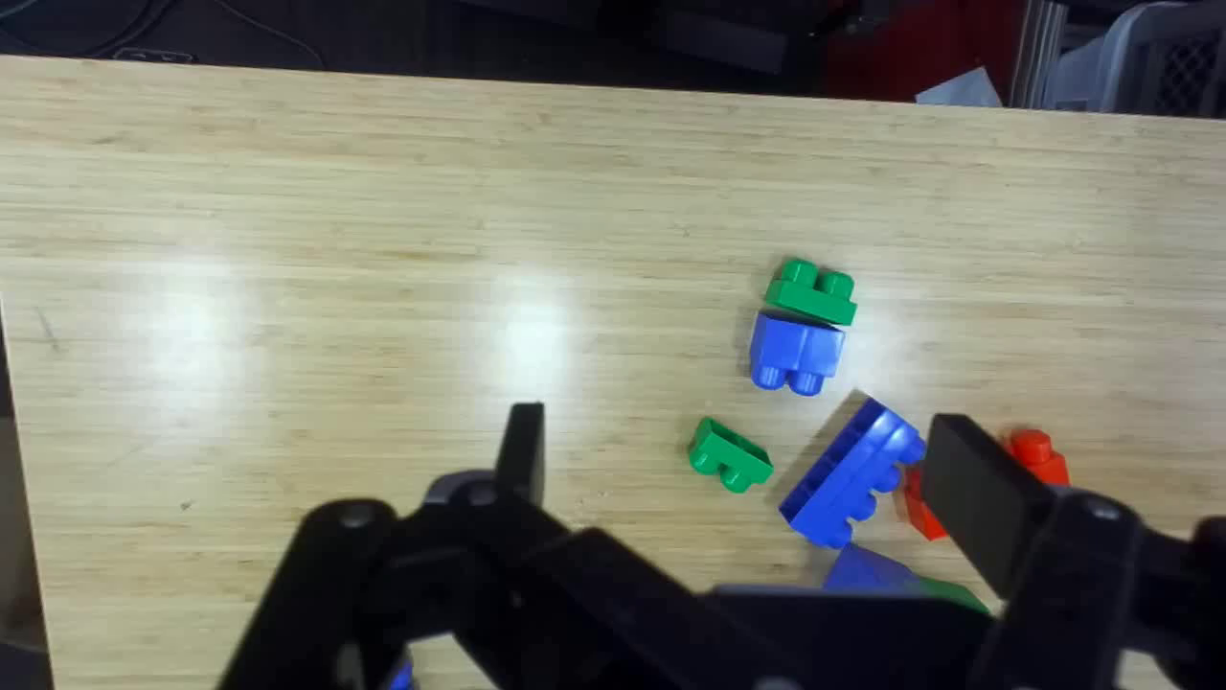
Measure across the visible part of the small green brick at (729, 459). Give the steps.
True size ≈ 6.9 cm
Opposite edges: (693, 438), (764, 480)
Size in the image = sqrt((764 - 693)^2 + (480 - 438)^2) = 82 px
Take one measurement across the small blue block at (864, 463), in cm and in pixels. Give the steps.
True size ≈ 12.6 cm
Opposite edges: (804, 536), (902, 419)
Size in the image = sqrt((902 - 804)^2 + (536 - 419)^2) = 153 px
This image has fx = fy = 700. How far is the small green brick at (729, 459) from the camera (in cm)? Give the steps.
Depth = focal length * true size / size in the image = 700 * 6.9 / 82 = 58.9 cm
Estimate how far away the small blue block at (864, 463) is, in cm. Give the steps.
Depth = focal length * true size / size in the image = 700 * 12.6 / 153 = 57.6 cm
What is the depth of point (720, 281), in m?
0.57
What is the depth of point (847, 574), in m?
0.61
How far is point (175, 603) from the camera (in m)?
0.60
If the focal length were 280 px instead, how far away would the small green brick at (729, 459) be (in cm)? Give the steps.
Depth = focal length * true size / size in the image = 280 * 6.9 / 82 = 23.6 cm
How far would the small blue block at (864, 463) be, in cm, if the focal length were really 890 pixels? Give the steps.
Depth = focal length * true size / size in the image = 890 * 12.6 / 153 = 73.3 cm
